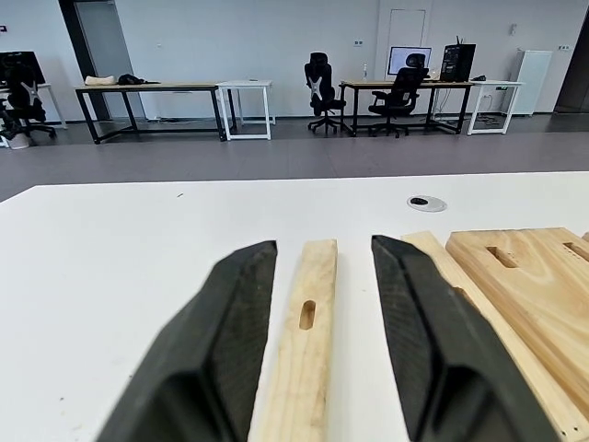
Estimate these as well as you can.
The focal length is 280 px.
**Report the depth value at pixel (41,350). Use mm.**
214mm

**Not the pixel distance, the real one: how far is pixel (396,196) from pixel (396,215) (mm)?**
71mm

**How much distance lies between pixel (427,209) and pixel (274,388), point to point (mm)?**
349mm

**in the picture how much farther away pixel (423,202) is than pixel (549,319)
Use mm.**
248mm

**Any idea how far pixel (549,319) is from pixel (423,202) (mm)?**
273mm

**camera distance: pixel (274,388) less than pixel (396,215)? Answer yes or no.**
yes

**Estimate depth: pixel (396,196). Use mm.**
466mm

**please estimate depth for pixel (427,209)
Use mm.**
422mm

